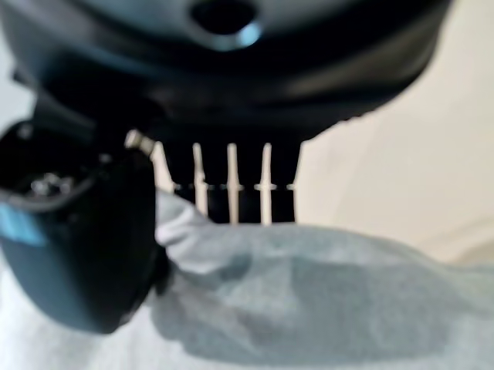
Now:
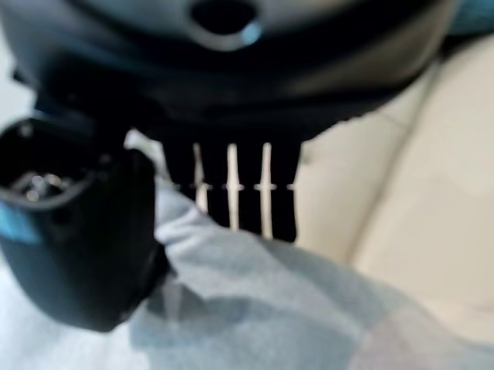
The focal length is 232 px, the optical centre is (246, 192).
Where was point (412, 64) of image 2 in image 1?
on the gripper
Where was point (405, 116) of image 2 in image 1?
hidden
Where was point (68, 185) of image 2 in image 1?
on the gripper
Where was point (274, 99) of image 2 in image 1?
on the gripper
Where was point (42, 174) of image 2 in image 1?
on the gripper
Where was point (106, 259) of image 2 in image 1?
on the gripper
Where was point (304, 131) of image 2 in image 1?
on the gripper
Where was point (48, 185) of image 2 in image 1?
on the gripper
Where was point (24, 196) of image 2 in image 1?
on the gripper
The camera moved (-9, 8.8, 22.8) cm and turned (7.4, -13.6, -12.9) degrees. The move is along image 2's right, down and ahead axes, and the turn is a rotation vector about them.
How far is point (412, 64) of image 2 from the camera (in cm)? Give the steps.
Same point in image 1: it moves with the camera, so can't triangulate
Estimated depth ~ 5.6 cm
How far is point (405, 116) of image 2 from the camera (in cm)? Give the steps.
Same point in image 1: hidden, so can't triangulate
Estimated depth ~ 47.5 cm
